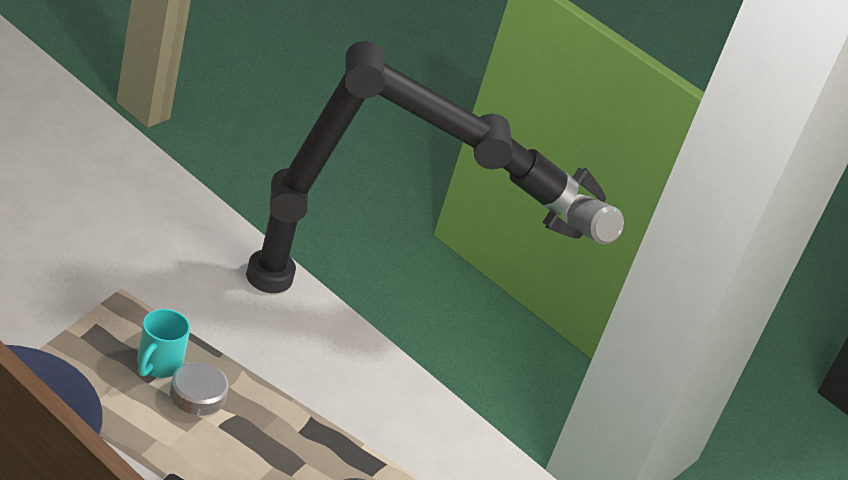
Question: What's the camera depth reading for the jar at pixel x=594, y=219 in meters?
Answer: 2.67

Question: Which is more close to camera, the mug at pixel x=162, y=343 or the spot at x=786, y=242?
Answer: mug at pixel x=162, y=343

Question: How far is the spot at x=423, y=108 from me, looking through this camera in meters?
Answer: 2.53

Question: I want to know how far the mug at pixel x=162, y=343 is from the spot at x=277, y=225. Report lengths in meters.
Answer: 0.29

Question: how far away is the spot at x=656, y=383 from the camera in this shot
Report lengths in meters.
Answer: 3.51

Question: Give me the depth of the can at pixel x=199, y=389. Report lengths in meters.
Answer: 2.51

